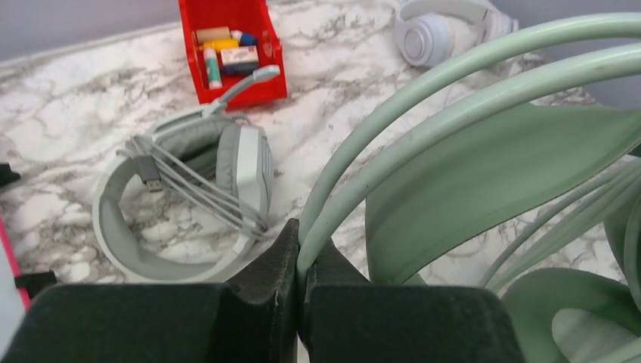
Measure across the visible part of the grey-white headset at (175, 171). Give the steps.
True size ≈ 17.6 cm
Edges: (108, 168), (273, 177)
Size in the image = √((273 − 108)² + (177 − 168)²) = 165 px
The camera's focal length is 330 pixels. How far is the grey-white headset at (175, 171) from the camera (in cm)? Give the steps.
Distance = focal length × true size ÷ size in the image = 330 × 17.6 ÷ 165 = 35.2 cm
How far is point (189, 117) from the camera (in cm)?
36.1
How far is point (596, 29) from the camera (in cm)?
7.9
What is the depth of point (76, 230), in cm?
38.0
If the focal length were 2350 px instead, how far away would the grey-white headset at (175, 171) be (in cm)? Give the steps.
Distance = focal length × true size ÷ size in the image = 2350 × 17.6 ÷ 165 = 250.7 cm
